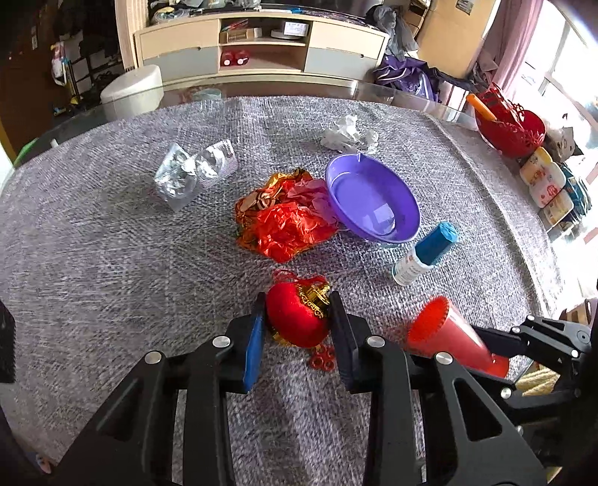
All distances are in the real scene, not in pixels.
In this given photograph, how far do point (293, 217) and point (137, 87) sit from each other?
1.083 metres

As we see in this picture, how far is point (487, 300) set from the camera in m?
0.155

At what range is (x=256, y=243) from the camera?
0.127 meters

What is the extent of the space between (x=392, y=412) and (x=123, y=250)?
18.1 centimetres

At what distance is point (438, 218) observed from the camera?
0.637 feet

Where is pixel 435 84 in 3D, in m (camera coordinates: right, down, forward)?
(0.966, -1.113, 1.146)

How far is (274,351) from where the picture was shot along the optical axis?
118 mm

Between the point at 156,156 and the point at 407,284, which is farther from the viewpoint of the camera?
the point at 156,156

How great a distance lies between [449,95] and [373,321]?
179.0 centimetres

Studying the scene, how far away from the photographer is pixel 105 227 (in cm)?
13.8

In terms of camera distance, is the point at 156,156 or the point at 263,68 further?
the point at 263,68

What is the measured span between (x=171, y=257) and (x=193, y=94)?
267 millimetres

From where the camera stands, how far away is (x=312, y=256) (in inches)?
6.05

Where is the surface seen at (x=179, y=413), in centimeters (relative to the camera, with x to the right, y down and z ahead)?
(-6.8, 9.8, 8.9)

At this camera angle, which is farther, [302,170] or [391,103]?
[391,103]

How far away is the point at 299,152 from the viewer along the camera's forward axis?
20.5 cm

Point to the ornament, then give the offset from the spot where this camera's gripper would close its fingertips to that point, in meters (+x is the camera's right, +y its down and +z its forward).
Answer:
[296,321], offset (-0.001, 0.002, -0.031)

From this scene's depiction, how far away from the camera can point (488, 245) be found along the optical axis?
190 mm
